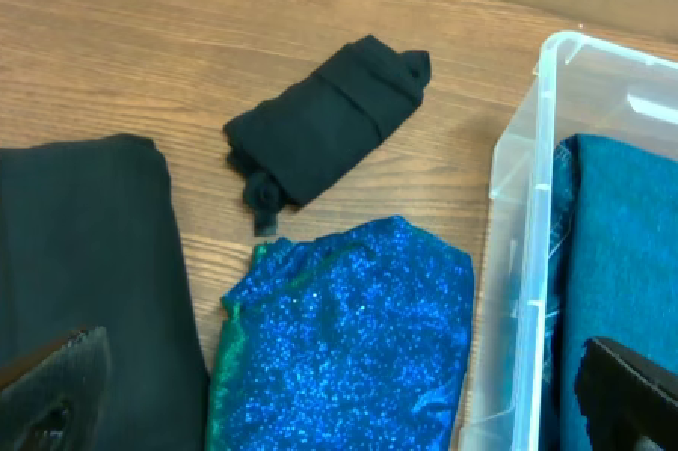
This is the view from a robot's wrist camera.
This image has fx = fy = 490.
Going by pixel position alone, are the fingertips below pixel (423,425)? No.
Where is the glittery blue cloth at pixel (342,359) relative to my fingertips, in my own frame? I'd say 0.000 m to the right, 0.169 m down and 0.161 m forward.
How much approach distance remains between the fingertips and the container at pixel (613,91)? 0.339 m more.
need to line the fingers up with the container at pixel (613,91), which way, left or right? For the container at pixel (613,91), it's right.
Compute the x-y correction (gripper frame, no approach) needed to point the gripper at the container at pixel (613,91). Aligning the claw with the container at pixel (613,91) in the gripper's own frame takes 0.233 m to the right and 0.043 m down.
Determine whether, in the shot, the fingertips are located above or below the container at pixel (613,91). In the shot, the fingertips are below the container at pixel (613,91).
